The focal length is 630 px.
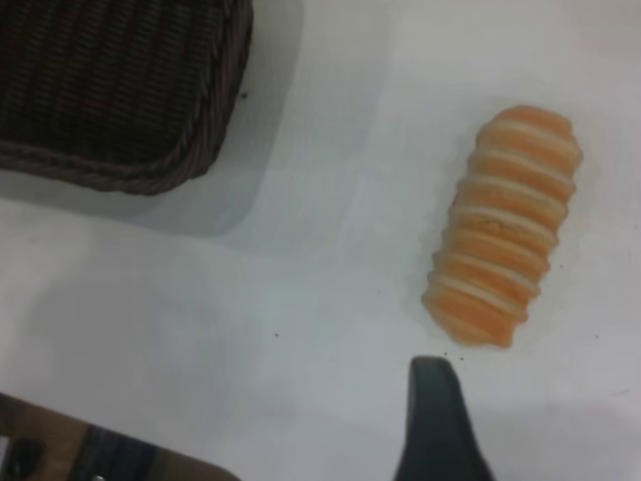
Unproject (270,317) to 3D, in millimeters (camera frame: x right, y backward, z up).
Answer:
(-33, -410, -50)

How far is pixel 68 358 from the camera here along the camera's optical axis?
426mm

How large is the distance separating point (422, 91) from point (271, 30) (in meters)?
0.124

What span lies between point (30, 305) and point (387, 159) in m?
0.268

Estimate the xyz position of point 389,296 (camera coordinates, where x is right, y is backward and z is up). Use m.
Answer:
(0.044, -0.401, -0.036)

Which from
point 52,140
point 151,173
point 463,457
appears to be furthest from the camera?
point 52,140

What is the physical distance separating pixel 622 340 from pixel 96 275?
0.341m

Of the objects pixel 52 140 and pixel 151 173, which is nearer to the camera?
pixel 151 173

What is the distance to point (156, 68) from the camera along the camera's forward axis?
1.482ft

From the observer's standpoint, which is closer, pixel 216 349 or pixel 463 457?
pixel 463 457

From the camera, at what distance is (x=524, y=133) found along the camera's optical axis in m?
0.374

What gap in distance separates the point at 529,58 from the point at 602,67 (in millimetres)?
46

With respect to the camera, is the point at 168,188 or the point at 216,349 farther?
the point at 216,349

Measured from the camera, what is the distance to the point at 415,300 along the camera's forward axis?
0.398 m

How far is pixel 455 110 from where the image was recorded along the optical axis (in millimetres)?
429

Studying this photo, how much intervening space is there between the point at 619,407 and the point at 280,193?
0.805 feet

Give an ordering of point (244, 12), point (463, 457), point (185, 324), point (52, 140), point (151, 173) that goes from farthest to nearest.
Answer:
1. point (52, 140)
2. point (185, 324)
3. point (244, 12)
4. point (151, 173)
5. point (463, 457)

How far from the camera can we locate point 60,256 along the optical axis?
1.472ft

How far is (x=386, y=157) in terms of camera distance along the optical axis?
16.83 inches

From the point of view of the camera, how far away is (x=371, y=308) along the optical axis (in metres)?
0.401

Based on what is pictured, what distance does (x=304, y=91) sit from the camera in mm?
452

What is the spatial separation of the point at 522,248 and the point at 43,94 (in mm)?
349

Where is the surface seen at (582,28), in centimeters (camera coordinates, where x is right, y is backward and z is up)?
(17.6, -42.9, 14.2)
